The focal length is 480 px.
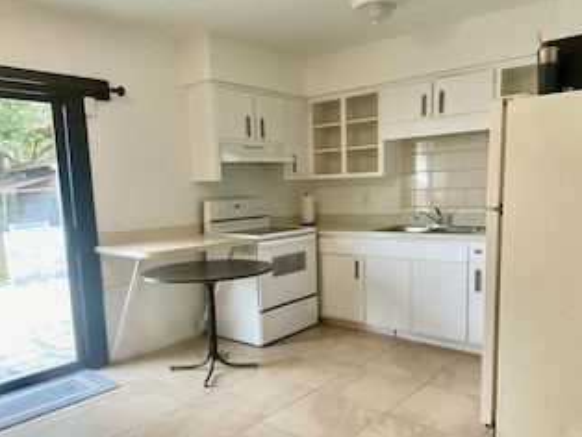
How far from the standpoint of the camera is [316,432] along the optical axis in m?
2.34

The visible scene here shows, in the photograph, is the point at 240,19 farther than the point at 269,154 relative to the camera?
No

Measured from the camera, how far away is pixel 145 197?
3637mm

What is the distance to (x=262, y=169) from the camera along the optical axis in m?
4.50

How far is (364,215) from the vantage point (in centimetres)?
446

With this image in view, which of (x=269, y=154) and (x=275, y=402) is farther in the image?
(x=269, y=154)

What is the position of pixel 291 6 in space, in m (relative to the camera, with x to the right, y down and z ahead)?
(0.01, -1.32, 3.20)

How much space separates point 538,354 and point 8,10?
3412mm

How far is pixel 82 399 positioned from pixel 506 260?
98.2 inches

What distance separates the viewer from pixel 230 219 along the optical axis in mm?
4068

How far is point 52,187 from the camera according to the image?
3.24m

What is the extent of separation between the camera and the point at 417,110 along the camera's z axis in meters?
3.83

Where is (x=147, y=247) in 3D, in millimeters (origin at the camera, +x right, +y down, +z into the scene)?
(-963, 211, 3247)

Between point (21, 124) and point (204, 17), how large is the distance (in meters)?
1.37

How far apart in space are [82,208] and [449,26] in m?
2.88

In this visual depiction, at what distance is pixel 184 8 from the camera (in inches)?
125

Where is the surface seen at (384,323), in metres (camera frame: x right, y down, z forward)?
(0.75, 0.86, 3.81)

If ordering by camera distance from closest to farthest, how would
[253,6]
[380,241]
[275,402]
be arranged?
[275,402] < [253,6] < [380,241]

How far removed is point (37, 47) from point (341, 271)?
2.67 metres

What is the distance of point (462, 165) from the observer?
3.88 m

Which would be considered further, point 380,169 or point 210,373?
point 380,169

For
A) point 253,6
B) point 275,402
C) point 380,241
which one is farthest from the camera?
point 380,241

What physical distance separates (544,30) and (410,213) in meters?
1.62
